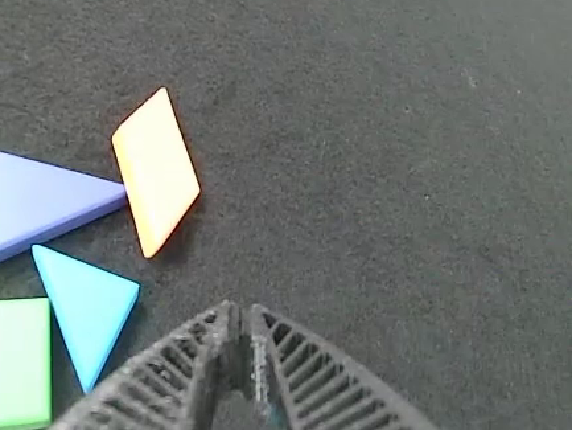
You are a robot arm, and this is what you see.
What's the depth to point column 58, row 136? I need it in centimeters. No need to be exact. 21
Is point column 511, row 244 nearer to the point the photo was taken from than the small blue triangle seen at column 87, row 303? No
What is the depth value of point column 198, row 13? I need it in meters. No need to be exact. 0.26
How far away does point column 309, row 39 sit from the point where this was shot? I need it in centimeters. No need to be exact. 27
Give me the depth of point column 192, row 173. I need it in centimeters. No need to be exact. 20
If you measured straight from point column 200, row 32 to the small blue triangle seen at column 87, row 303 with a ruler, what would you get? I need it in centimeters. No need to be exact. 13
